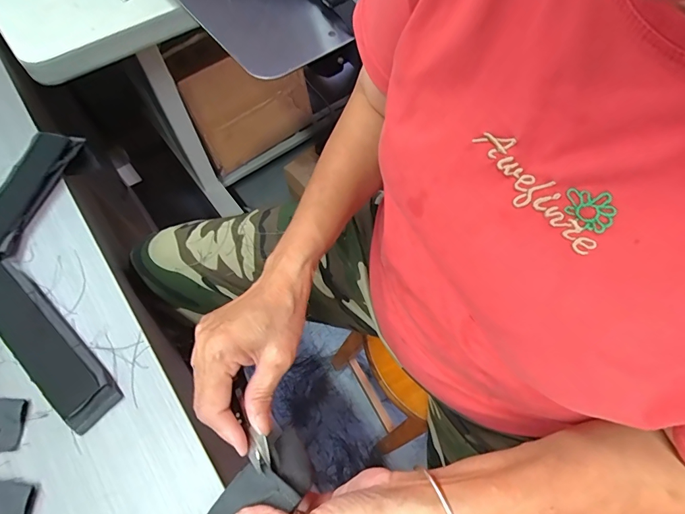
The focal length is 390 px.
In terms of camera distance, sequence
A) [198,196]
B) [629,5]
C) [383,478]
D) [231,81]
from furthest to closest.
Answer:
[198,196]
[231,81]
[383,478]
[629,5]

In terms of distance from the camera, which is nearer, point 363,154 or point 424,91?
point 424,91

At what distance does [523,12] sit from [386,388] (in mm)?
455

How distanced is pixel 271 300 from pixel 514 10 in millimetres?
228

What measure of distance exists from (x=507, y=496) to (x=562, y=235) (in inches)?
6.78

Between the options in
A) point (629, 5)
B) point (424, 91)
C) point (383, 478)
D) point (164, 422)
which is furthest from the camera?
point (164, 422)

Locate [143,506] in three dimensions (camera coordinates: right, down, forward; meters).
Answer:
(-0.169, 0.212, 0.330)

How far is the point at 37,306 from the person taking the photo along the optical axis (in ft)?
1.272

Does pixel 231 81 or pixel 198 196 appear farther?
pixel 198 196

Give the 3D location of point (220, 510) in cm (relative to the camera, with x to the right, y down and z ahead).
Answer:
(-8.5, 17.6, 26.9)

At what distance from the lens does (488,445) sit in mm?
382

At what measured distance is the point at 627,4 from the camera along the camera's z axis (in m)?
0.149

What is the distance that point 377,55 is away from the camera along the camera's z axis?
31.4cm

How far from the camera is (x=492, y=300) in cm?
24.2

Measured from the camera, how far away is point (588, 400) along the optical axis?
22.0cm

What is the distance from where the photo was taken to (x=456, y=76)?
0.221 metres

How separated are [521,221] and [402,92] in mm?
115

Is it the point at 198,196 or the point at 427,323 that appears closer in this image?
the point at 427,323

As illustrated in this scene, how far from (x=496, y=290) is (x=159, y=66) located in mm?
830

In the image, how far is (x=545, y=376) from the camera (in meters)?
0.237

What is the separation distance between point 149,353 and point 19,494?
14.2 cm

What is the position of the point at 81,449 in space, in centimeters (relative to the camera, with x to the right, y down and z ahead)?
(-23.2, 17.1, 34.5)

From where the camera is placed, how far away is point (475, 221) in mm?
238
